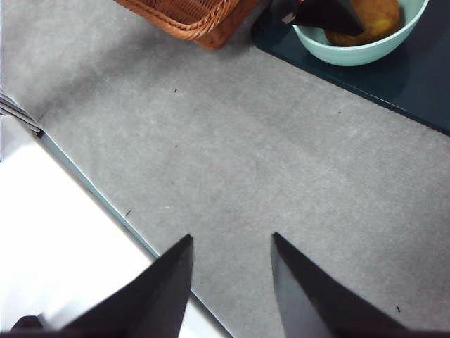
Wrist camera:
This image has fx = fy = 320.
Where does the bowl at column 364, row 56 lie vertically with respect to the gripper's line of approach, according to the wrist camera? Answer in cm. Roughly is fine. Answer: up 6
